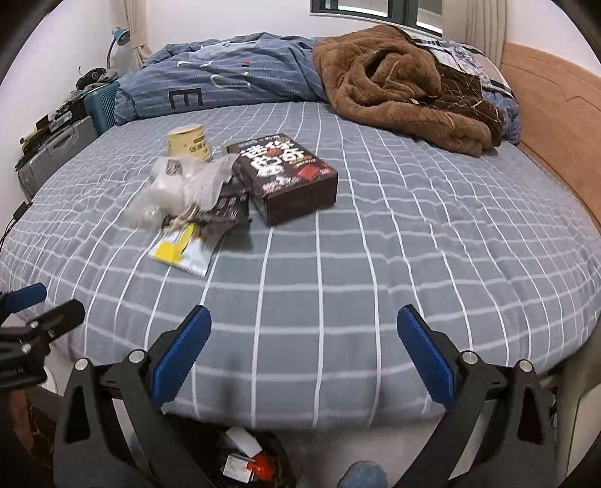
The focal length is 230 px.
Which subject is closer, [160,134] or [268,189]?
[268,189]

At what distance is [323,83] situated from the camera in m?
0.68

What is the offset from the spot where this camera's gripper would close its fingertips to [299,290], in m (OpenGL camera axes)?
(-0.007, -0.002, -0.063)

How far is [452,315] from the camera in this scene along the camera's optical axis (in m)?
0.18

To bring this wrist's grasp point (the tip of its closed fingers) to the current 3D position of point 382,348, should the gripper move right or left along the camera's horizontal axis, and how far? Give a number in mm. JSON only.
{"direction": "right", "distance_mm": 61}

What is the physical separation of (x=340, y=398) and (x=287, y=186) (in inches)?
7.93

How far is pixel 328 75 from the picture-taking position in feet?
2.03

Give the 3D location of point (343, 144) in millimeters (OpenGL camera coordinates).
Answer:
(75, 202, -434)

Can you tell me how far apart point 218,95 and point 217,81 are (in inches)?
2.22

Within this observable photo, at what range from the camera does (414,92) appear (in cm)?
54.8

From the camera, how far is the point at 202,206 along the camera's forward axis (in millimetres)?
219

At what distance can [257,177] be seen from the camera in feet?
0.80

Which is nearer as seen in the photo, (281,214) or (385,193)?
(281,214)

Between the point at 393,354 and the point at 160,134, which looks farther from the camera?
the point at 160,134

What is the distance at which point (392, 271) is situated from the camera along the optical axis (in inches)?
8.45

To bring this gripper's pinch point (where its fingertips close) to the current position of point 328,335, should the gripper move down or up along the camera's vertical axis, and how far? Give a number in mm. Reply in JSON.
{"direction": "down", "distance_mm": 34}

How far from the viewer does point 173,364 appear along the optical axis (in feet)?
0.22

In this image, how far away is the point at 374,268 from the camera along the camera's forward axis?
213 millimetres

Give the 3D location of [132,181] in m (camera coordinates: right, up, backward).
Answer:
(-0.323, 0.117, -0.330)

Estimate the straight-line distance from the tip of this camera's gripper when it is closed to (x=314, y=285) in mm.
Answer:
68

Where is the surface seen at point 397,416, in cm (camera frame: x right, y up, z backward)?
(7.8, -14.8, -14.7)

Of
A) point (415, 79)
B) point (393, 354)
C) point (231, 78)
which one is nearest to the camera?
point (393, 354)

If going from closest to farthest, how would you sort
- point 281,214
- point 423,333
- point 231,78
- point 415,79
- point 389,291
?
point 423,333, point 389,291, point 281,214, point 415,79, point 231,78

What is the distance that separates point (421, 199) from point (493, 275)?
15.3 cm

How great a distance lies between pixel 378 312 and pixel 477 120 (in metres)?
0.64

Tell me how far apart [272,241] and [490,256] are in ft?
0.91

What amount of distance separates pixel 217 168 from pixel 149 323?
17.2 centimetres
